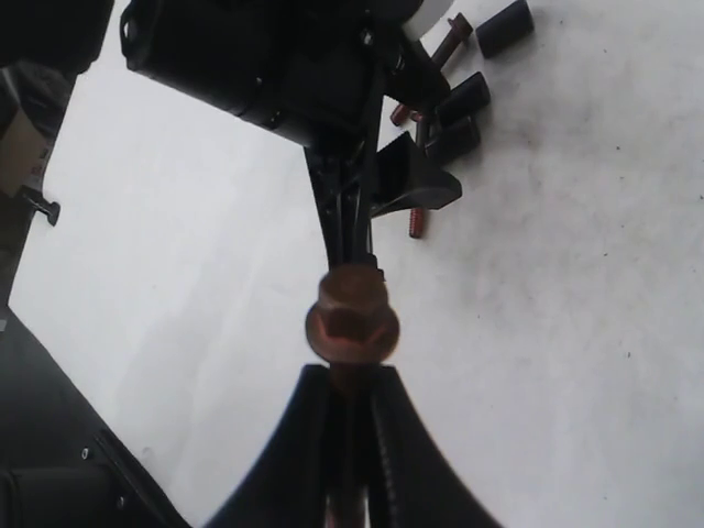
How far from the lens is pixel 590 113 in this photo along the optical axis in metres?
0.298

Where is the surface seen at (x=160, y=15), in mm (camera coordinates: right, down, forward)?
(-69, -78, 190)

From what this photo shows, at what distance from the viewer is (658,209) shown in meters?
0.270

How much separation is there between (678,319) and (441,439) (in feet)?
0.458

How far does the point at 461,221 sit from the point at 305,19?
0.537 ft

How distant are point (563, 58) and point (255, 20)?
0.623 ft

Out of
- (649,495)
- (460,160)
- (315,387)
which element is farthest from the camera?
(460,160)

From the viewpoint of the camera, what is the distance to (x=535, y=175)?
31.0 cm

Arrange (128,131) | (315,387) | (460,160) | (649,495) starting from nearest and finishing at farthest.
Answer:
1. (315,387)
2. (649,495)
3. (460,160)
4. (128,131)

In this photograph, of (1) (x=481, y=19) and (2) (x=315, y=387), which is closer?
(2) (x=315, y=387)

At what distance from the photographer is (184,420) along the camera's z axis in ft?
1.424

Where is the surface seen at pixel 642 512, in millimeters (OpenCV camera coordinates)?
(132, 125, 251)

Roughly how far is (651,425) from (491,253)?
4.56 inches

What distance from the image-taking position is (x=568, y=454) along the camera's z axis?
10.79 inches

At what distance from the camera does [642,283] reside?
0.268 m

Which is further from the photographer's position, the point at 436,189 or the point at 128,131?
the point at 128,131

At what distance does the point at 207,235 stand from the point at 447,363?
0.790ft

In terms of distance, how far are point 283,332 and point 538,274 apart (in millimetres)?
187

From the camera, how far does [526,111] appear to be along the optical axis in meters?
0.320

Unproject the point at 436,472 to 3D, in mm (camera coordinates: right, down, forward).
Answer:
(12, 36, 84)

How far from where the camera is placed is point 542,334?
0.954 feet

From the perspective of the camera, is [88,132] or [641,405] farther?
[88,132]

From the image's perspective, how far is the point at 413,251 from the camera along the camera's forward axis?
0.348 m
